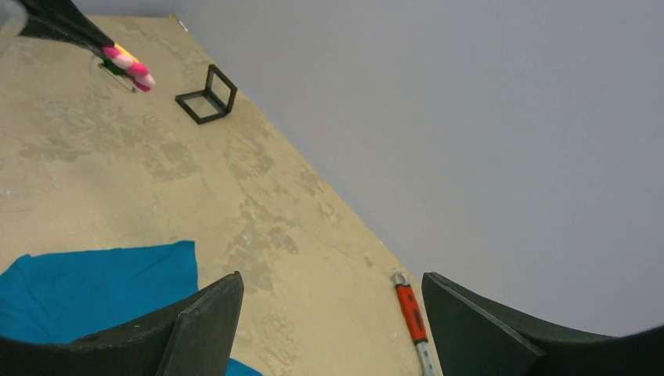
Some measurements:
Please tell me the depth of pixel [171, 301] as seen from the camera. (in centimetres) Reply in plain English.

Maybe 42.3 cm.

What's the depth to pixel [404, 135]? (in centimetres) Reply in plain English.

Somewhere near 61.3 cm.

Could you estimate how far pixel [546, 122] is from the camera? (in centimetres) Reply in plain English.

Estimated at 49.4 cm.

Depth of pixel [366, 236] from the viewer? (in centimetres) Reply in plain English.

That's 69.1 cm.

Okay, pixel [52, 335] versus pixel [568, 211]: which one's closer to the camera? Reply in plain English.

That's pixel [52, 335].

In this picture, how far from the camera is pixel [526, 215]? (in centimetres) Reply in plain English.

Its depth is about 55.3 cm.

